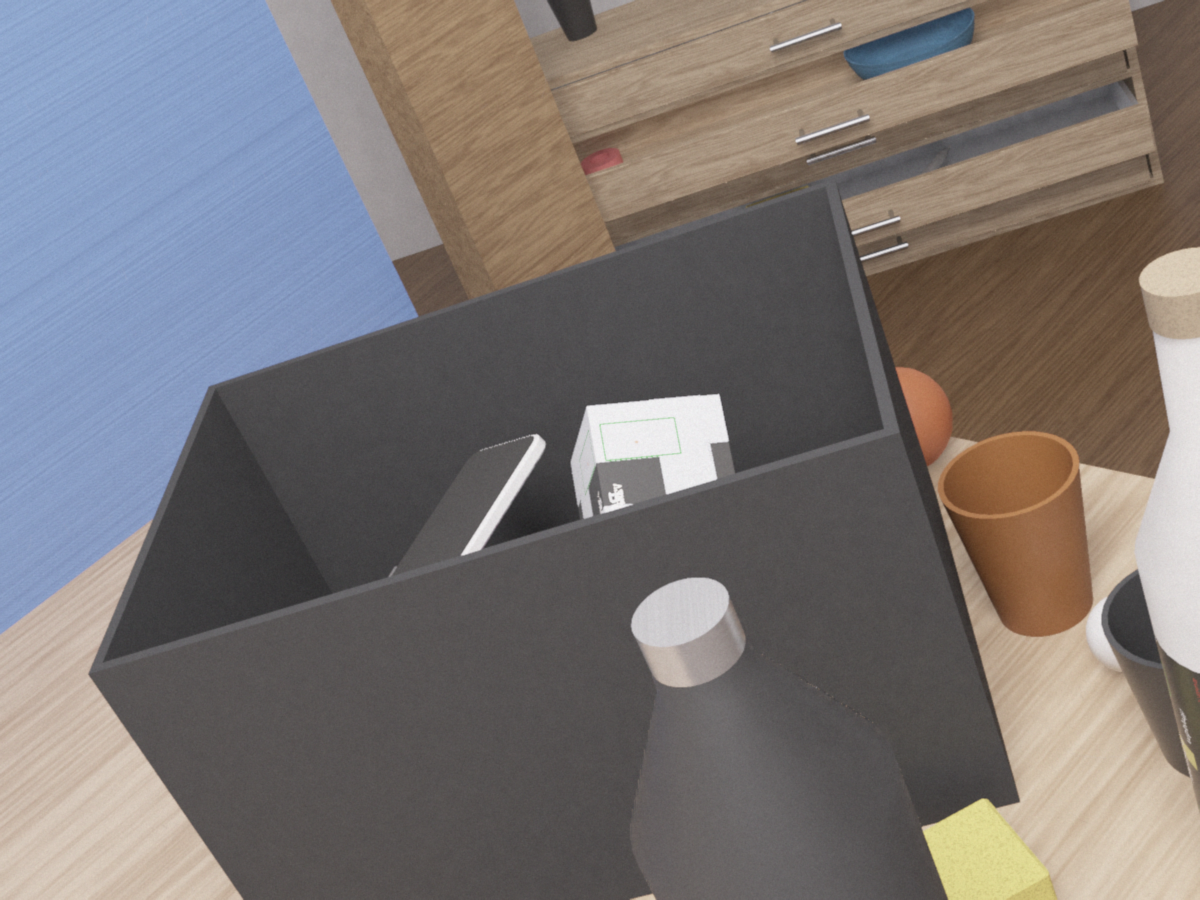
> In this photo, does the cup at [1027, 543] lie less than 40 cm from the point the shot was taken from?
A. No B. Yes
A.
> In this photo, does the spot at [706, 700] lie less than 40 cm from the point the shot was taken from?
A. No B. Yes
A.
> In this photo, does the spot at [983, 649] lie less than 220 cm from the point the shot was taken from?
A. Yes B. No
A.
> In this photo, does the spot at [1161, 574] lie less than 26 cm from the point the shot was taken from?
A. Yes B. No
B.
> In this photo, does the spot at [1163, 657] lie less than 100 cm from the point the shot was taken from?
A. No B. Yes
B.
